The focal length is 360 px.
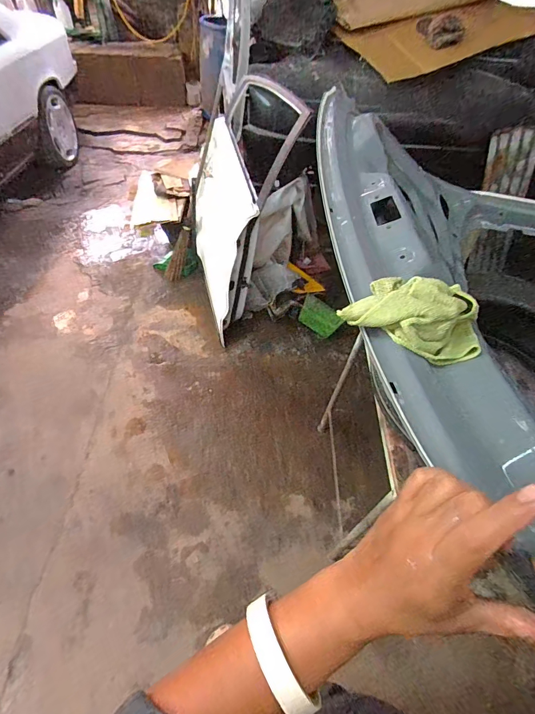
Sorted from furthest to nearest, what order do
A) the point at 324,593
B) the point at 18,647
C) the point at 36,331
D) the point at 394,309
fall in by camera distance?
1. the point at 36,331
2. the point at 18,647
3. the point at 394,309
4. the point at 324,593

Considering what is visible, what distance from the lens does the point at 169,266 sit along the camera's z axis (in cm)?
249.5

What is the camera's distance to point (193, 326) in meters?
2.240

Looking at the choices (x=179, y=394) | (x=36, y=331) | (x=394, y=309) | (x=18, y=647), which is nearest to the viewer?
(x=394, y=309)

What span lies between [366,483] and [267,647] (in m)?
1.394

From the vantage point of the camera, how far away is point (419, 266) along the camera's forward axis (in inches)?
21.16

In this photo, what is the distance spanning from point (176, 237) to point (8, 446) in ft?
5.050

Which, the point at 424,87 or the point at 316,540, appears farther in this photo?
the point at 424,87

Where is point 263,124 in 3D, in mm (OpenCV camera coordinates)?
(-21, -1330, 2087)

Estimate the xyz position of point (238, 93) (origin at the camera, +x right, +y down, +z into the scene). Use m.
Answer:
(-0.169, -1.545, 2.139)

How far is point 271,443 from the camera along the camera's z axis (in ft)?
5.776

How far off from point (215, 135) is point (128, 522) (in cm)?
216.3

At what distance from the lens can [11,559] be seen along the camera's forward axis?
4.380ft

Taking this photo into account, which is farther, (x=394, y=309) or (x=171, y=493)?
(x=171, y=493)

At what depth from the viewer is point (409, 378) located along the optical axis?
370 mm

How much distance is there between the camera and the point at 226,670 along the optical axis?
354 millimetres

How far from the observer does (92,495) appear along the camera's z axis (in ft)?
4.935

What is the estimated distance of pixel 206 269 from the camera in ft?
7.747

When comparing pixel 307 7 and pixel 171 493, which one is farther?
pixel 307 7

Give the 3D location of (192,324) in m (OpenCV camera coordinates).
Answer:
(-0.464, -0.199, 2.249)

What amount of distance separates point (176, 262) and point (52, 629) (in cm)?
198.1

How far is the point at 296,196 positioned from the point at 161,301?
1.096 m

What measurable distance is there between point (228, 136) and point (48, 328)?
1.542 m
